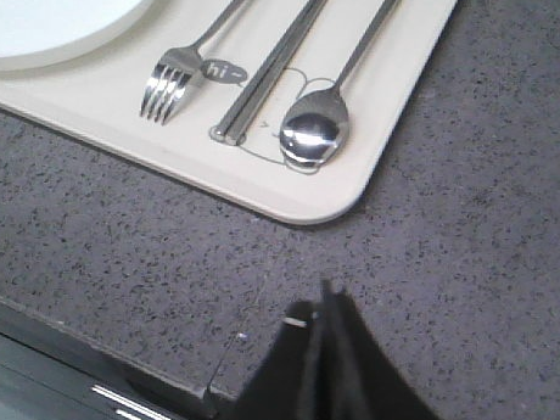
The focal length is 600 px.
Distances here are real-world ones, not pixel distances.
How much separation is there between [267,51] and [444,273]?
0.590 ft

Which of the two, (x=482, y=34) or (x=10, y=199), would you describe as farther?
(x=482, y=34)

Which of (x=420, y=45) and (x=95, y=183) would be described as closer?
(x=95, y=183)

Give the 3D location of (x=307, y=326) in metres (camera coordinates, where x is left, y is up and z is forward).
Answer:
(-0.005, -0.019, 0.100)

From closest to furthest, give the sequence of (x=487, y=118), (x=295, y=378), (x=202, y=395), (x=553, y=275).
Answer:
(x=295, y=378), (x=202, y=395), (x=553, y=275), (x=487, y=118)

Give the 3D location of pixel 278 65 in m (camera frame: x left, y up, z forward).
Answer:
(0.001, 0.089, 0.366)

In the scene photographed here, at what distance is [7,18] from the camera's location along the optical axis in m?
0.391

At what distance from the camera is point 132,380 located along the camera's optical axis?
302mm

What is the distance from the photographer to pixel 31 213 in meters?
0.317

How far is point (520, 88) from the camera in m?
0.355

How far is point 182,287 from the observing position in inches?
11.51

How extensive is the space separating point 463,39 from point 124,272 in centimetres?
25.2

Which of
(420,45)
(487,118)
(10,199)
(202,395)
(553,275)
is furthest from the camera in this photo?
(420,45)

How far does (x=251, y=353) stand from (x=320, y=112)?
0.454ft

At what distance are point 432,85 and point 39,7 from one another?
258 millimetres

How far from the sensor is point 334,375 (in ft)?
0.288

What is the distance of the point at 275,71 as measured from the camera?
363mm

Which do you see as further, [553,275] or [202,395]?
[553,275]

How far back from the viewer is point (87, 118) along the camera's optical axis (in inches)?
13.69

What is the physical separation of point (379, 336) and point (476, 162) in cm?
11.7

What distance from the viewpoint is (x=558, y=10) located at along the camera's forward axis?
1.284 feet

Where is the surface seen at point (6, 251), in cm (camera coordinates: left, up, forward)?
(13.4, -2.0, 30.6)

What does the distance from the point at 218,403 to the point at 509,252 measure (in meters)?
0.157
